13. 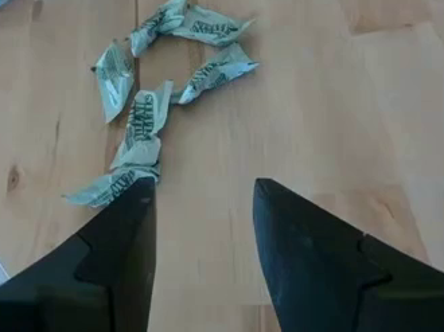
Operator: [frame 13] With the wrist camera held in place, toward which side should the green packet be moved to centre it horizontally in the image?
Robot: right
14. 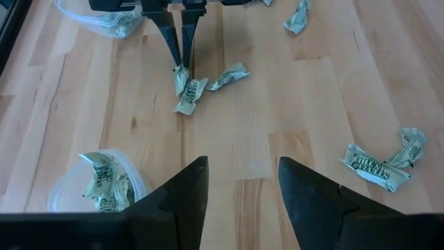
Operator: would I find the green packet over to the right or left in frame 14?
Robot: right
